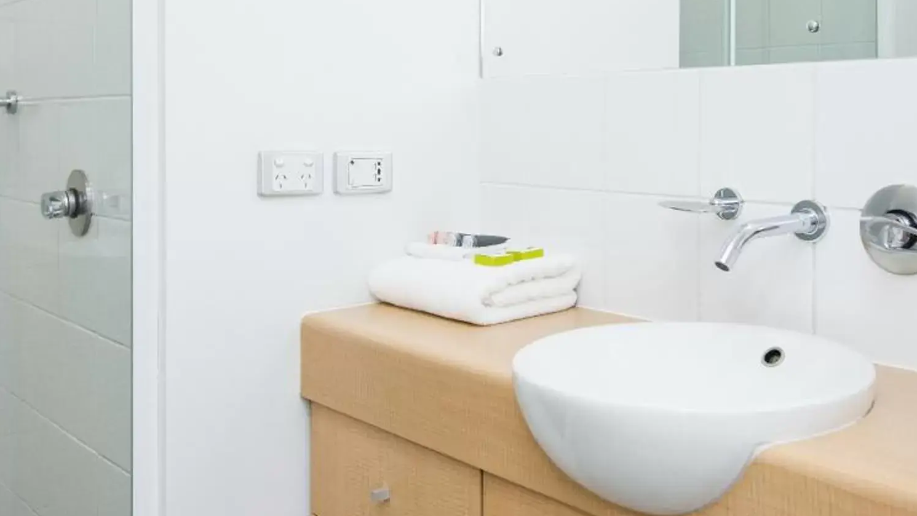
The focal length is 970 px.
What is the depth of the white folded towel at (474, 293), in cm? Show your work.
Edge pixels: (367, 284), (578, 284)
True size ≈ 35.6 cm
Size in pixels = 578 − 367 = 211 px
Depth = focal length × true size / size in pixels = 970 × 35.6 / 211 = 163.7 cm
